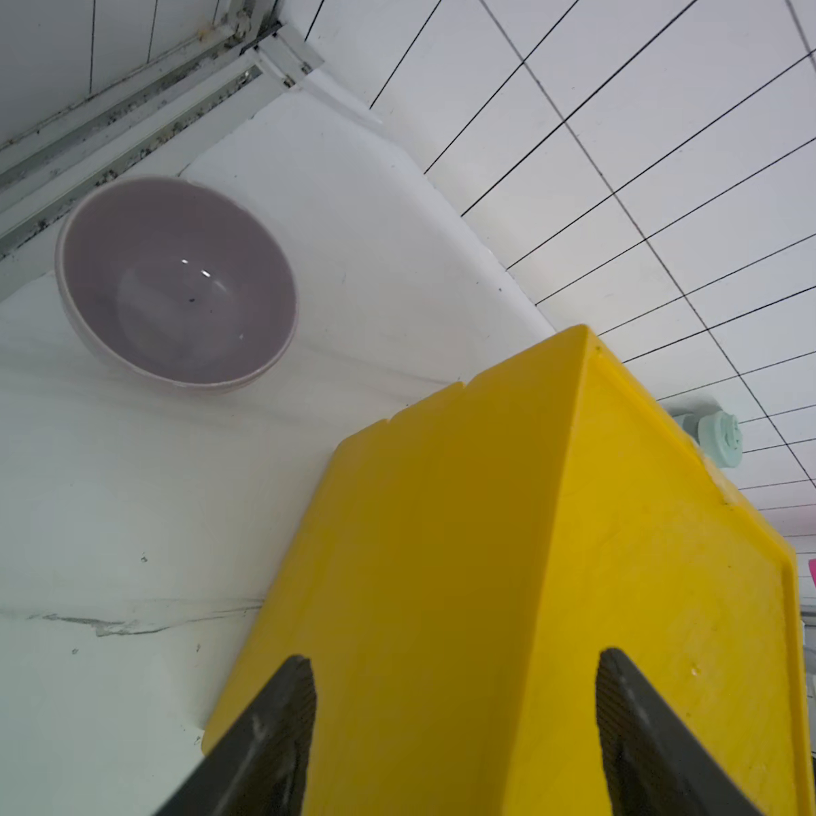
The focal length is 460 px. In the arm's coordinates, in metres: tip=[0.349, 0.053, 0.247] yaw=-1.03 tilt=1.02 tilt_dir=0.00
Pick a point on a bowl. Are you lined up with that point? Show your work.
Bowl: at (175, 279)
Where the gripper would land, going straight down: (186, 616)
Error right in the picture ≈ -0.042 m
Error up in the picture ≈ 0.187 m
Picture right, in the arm's axes = (cos(yaw), sin(yaw)) = (cos(-1.03), sin(-1.03)) = (0.515, -0.857)
Picture up, in the arm's axes = (-sin(yaw), cos(yaw)) = (0.857, 0.515)
Move = error right × picture right + error up × picture up = -0.042 × (0.515, -0.857) + 0.187 × (0.857, 0.515) = (0.139, 0.132) m
New position = tip + move = (0.349, 0.053) + (0.139, 0.132) = (0.488, 0.185) m
Distance to move = √(0.139² + 0.132²) = 0.192 m
Lined up (within 0.02 m)? 0.192 ≥ 0.02, so no
